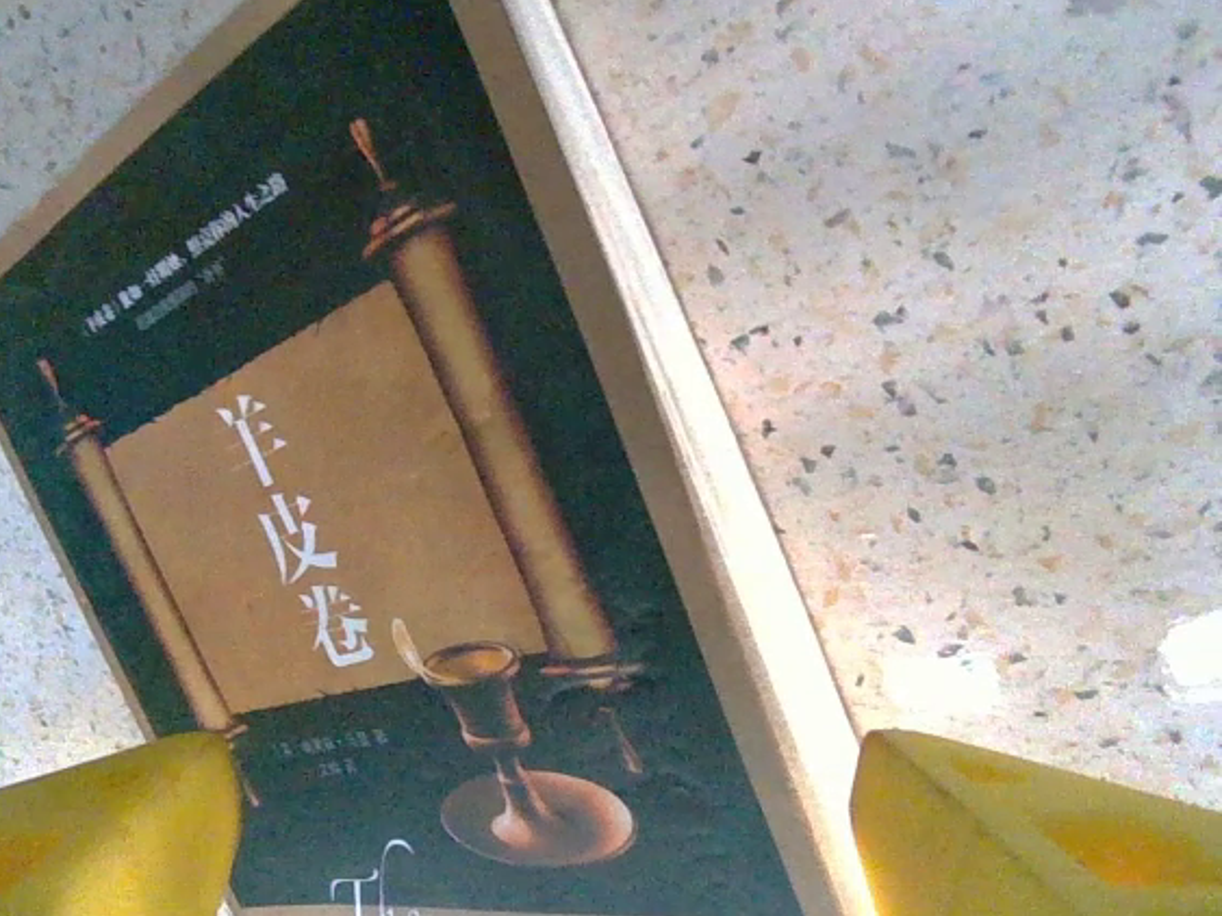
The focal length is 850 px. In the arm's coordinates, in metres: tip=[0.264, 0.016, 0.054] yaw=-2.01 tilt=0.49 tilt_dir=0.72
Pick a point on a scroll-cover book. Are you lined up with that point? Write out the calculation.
Scroll-cover book: at (376, 539)
Going straight down, the gripper lands at: (626, 668)
Offset right in the picture: about -0.044 m
Offset up in the picture: about 0.010 m
Picture right, in the arm's axes = (cos(yaw), sin(yaw)) = (cos(-2.01), sin(-2.01)) = (-0.425, -0.905)
Picture up, in the arm's axes = (-sin(yaw), cos(yaw)) = (0.905, -0.425)
Move = offset right * picture right + offset up * picture up = -0.044 * (-0.425, -0.905) + 0.010 * (0.905, -0.425) = (0.028, 0.036) m
New position = tip + move = (0.264, 0.016) + (0.028, 0.036) = (0.292, 0.052) m
Distance to move = sqrt(0.028^2 + 0.036^2) = 0.046 m
Lined up (within 0.02 m)? 0.046 >= 0.02, so no
